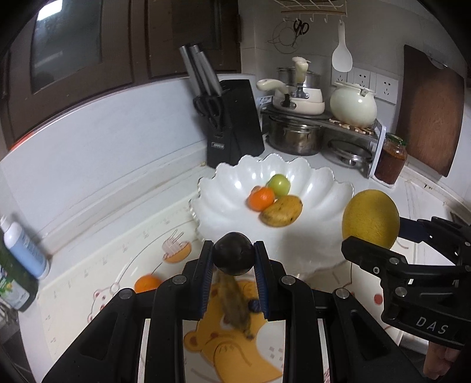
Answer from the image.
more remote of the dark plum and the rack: The rack.
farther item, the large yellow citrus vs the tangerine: The tangerine.
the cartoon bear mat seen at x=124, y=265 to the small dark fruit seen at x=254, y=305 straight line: 21.8 cm.
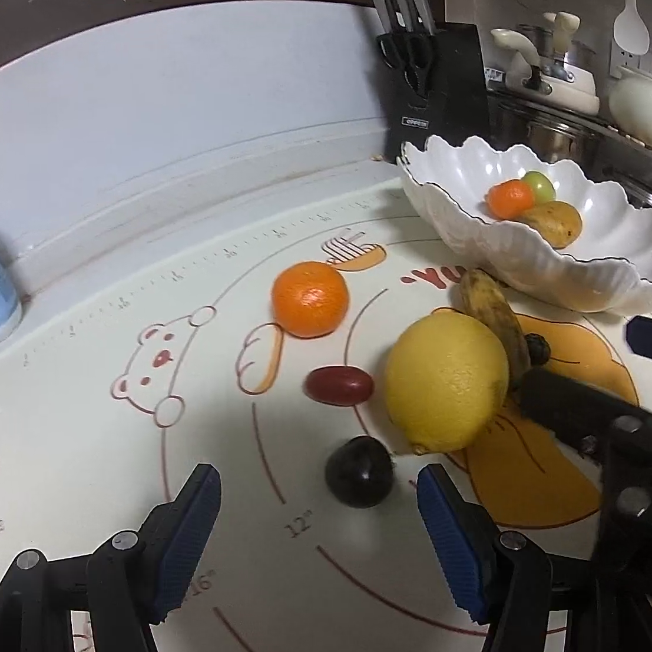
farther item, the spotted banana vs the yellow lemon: The spotted banana.
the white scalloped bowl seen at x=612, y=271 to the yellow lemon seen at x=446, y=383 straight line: 12.9 cm.
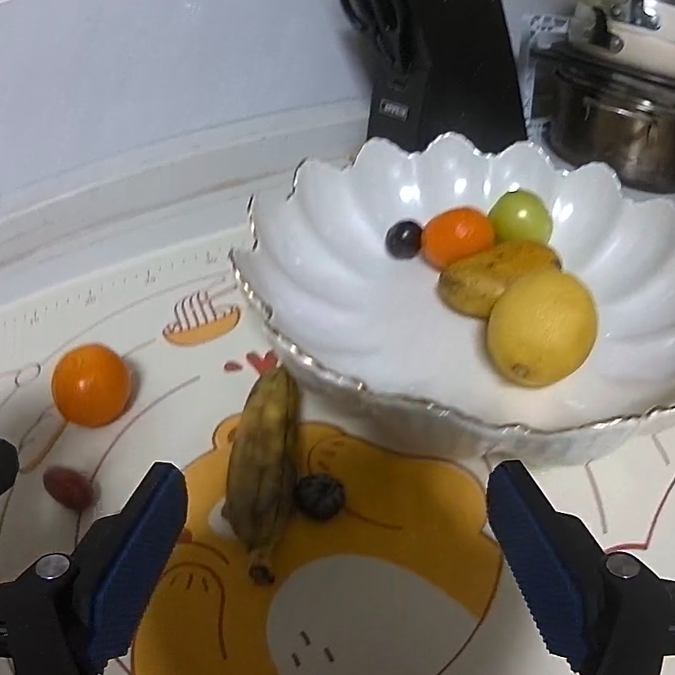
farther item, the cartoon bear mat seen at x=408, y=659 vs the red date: The red date.
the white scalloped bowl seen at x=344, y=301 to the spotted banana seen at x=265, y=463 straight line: 12.8 cm.
